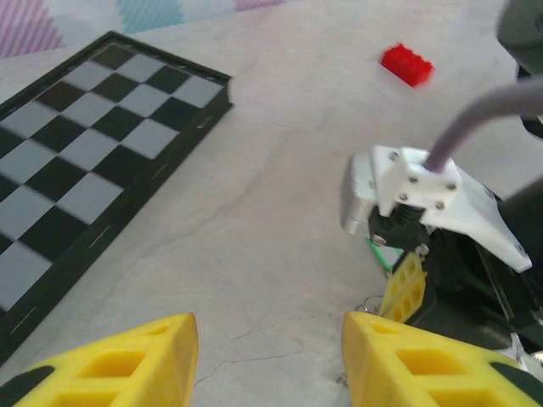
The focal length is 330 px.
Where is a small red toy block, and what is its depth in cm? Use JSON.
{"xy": [408, 65], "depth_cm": 43.6}
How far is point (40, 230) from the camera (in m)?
0.267
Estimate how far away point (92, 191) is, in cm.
28.8
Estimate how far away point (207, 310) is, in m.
0.276
